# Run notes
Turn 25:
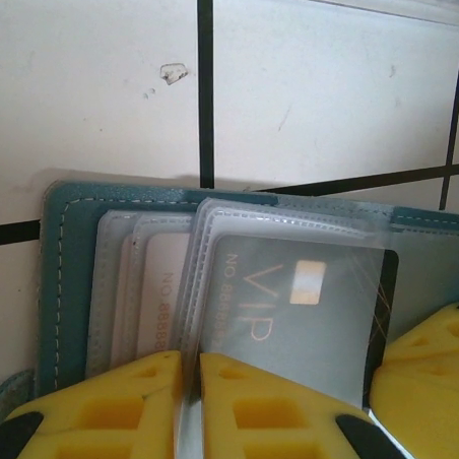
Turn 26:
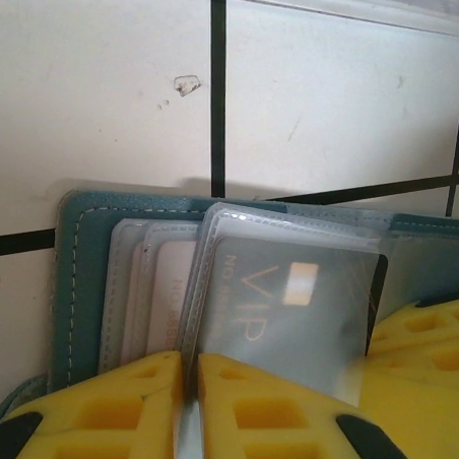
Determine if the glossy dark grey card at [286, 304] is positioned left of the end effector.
No.
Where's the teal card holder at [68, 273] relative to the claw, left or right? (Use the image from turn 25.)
Left.
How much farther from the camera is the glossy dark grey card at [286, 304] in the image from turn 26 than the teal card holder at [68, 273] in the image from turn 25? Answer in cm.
2.1cm.
